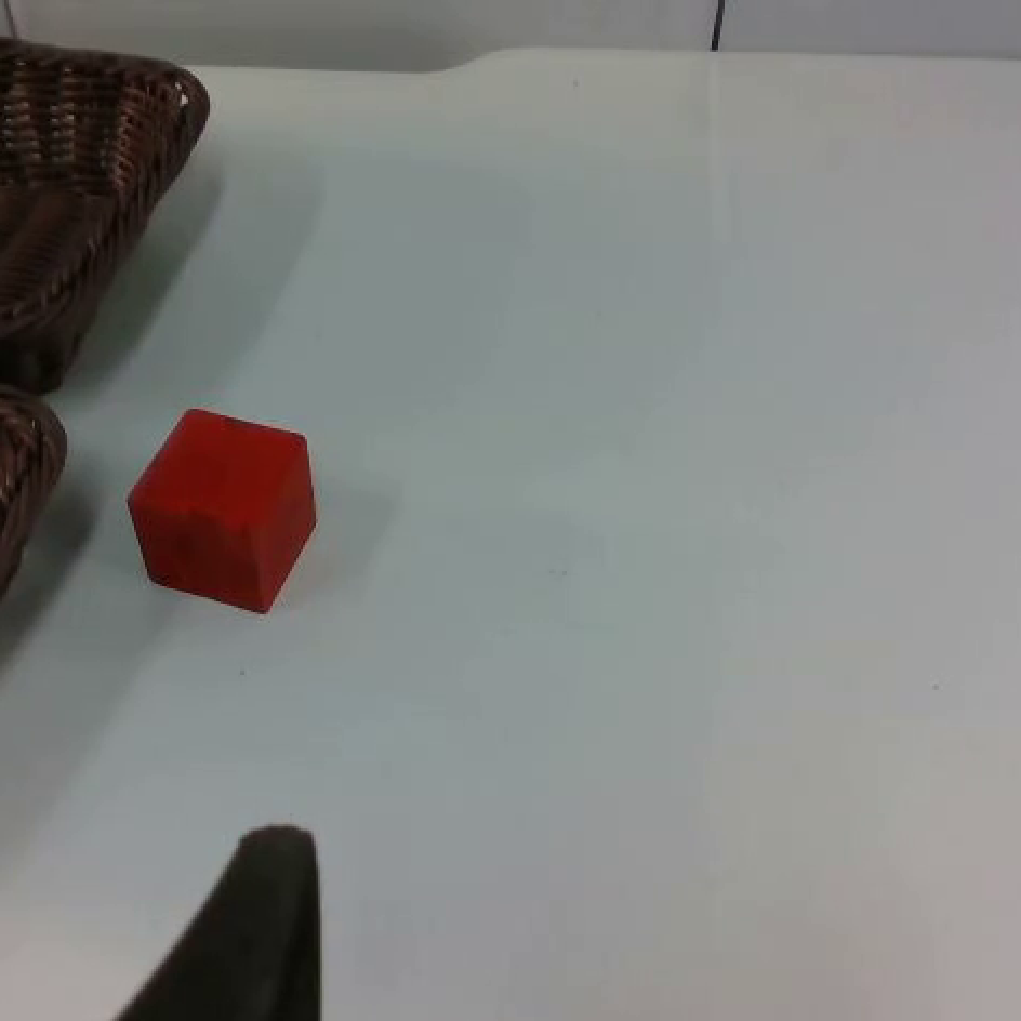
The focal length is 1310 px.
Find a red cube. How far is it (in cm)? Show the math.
Position in the image: (226, 518)
Endpoints: (199, 593), (247, 422)
Size in pixels = sqrt((247 - 199)**2 + (593 - 422)**2) = 178 px
Real size ~ 6.6 cm
Depth = focal length * real size / size in pixels = 1310 * 6.6 / 178 = 48.6 cm
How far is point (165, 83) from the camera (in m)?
0.592
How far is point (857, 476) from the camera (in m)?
0.517
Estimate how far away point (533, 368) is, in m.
0.566
